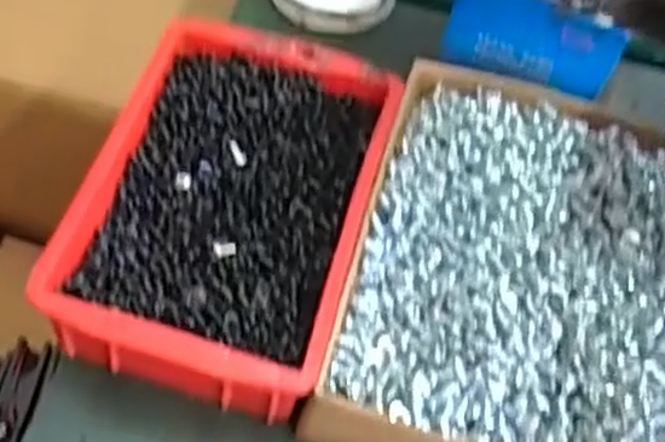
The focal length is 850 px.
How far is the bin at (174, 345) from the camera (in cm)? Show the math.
Edge pixels: (271, 32), (156, 382)
Physical span ≈ 18.9 cm
Span in pixels = √((271 - 156)² + (382 - 32)²) = 368 px
Distance = focal length × physical span / span in pixels = 850 × 18.9 / 368 = 43.7 cm
